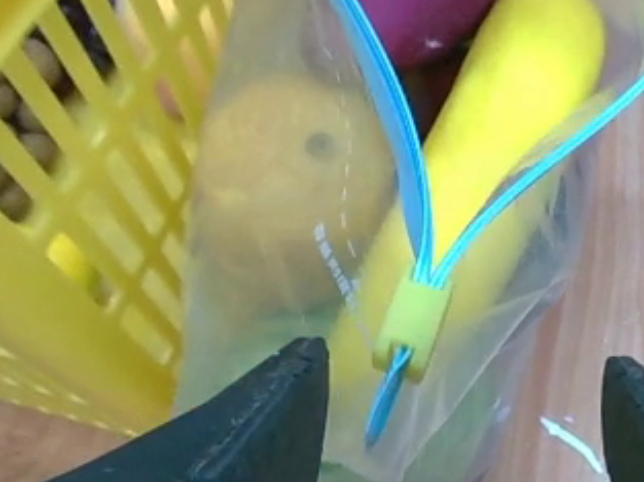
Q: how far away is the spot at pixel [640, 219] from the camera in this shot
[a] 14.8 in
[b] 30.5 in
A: a
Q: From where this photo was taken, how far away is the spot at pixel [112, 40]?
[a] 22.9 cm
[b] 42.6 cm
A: a
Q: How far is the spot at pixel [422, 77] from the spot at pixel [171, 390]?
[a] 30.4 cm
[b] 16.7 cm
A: b
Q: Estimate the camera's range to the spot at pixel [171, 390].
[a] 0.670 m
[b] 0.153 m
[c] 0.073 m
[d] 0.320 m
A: d
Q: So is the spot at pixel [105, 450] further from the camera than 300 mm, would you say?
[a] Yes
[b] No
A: a
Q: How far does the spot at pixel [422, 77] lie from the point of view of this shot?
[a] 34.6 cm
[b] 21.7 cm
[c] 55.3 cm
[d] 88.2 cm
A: b
